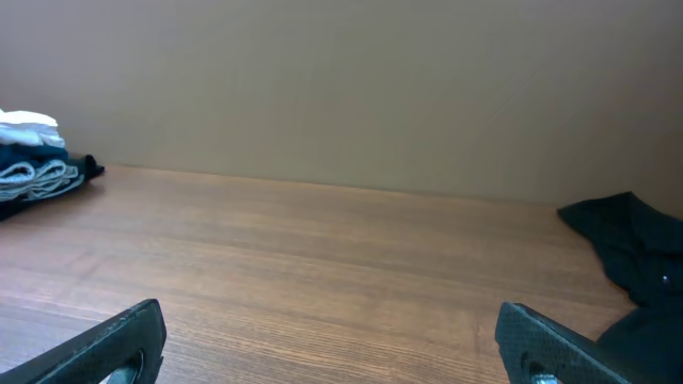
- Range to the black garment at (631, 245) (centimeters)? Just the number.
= 45.4
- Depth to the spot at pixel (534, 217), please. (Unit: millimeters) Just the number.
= 545
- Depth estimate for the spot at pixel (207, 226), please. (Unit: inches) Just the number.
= 20.2
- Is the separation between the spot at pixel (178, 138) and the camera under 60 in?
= Yes.
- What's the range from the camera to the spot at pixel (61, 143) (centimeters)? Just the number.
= 59.7
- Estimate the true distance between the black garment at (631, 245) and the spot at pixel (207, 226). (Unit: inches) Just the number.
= 23.0
